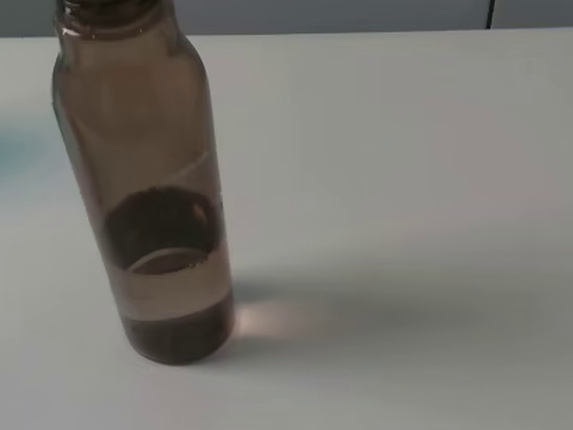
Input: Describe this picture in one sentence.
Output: A see-through brown bottle with some liquid in it stands on a white surface, casting a soft shadow to the right.
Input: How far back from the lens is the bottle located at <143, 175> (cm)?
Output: 36.8
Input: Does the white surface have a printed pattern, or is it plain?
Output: It is plain, with only soft shadows and light on it.
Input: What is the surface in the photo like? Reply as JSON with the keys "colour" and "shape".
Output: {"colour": "white", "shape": "flat"}
